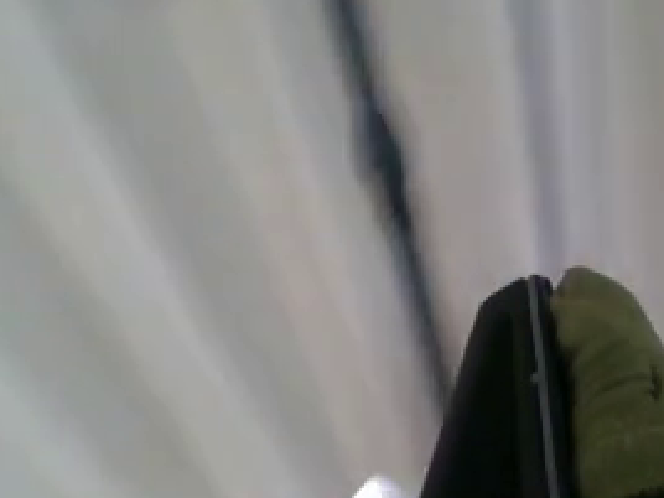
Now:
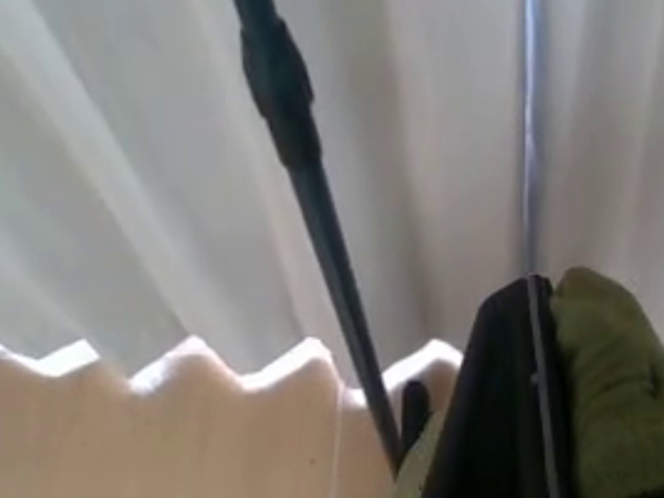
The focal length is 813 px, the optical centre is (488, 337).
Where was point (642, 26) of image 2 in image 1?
[615, 113]
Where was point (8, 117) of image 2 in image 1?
[76, 325]
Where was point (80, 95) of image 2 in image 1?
[149, 281]
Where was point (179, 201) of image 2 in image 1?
[237, 370]
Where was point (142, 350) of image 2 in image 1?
out of view
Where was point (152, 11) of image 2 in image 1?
[210, 190]
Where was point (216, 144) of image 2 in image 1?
[266, 306]
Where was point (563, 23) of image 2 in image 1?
[557, 117]
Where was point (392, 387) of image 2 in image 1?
out of view
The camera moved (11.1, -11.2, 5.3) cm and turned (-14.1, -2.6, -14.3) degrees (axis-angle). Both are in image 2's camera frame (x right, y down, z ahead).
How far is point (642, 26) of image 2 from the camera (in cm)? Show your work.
In image 1: (615, 113)
Lens distortion: small
With the camera's turn undone = (615, 113) rotated by (14.1, 2.6, 14.3) degrees = (752, -75)
Shift in x = 752 − 642 = 110 px
Pixels from centre = 752 − 488 = 264 px
Depth = (focal length × move right − pixels from centre × move ahead) ÷ shift = (813 × 11.1 − 264 × 5.3) ÷ 110 = (9024.3 − 1399.2) ÷ 110 = 7625.1 ÷ 110 = 69.3 cm
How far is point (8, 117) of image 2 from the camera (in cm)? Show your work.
In image 1: (76, 325)
Lens distortion: small
With the camera's turn undone = (76, 325) rotated by (14.1, 2.6, 14.3) degrees = (143, 23)
Shift in x = 143 − 8 = 135 px
Pixels from centre = 143 − 488 = -345 px
Depth = (focal length × move right − pixels from centre × move ahead) ÷ shift = (813 × 11.1 − (-345) × 5.3) ÷ 135 = (9024.3 − (-1828.5)) ÷ 135 = 10852.8 ÷ 135 = 80.4 cm
